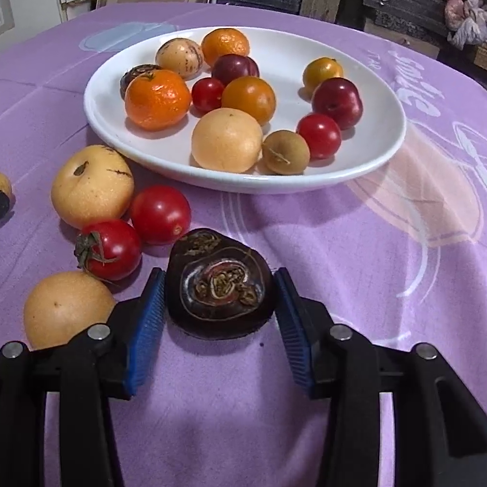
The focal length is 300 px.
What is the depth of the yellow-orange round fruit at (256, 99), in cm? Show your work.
Real span ≈ 3.5 cm
Opposite edges: (226, 85), (275, 108)
Span in pixels = √((275 - 226)² + (108 - 85)²) = 54 px
Depth = focal length · real span / span in pixels = 300 · 3.5 / 54 = 19.4 cm
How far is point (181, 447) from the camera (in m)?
0.088
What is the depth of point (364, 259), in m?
0.149
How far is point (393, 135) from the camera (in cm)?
17.3
